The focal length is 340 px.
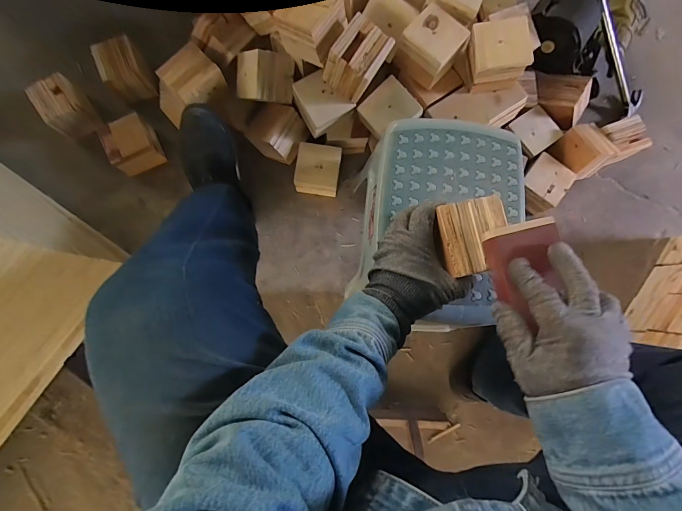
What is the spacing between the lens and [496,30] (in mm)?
622

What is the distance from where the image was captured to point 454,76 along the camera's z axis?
709 mm

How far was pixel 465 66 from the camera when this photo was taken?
27.49 inches

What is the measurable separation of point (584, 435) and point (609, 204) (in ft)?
2.535

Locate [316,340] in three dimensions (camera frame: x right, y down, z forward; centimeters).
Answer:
(-2.4, 8.3, 33.4)

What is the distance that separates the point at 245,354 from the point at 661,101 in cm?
120.5

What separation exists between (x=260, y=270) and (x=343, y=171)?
312 mm

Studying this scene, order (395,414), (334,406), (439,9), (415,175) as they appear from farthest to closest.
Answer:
1. (395,414)
2. (439,9)
3. (415,175)
4. (334,406)

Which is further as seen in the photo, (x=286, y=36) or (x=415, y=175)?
(x=286, y=36)

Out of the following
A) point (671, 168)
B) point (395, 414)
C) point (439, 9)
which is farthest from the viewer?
point (671, 168)

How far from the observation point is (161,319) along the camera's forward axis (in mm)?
293

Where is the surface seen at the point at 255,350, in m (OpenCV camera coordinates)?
(-0.085, 0.095, 0.341)

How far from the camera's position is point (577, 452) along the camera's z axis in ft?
0.955

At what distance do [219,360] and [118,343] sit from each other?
0.081 meters

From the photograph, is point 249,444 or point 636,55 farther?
point 636,55

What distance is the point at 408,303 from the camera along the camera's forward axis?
388mm

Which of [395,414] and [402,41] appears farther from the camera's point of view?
[395,414]

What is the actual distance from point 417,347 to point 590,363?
0.499m

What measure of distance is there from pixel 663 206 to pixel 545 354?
33.24 inches

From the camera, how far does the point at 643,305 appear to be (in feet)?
2.492

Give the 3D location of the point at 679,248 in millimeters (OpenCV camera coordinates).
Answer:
(785, -17, 794)

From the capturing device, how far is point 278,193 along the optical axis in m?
0.822

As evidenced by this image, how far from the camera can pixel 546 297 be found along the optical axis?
1.065 feet
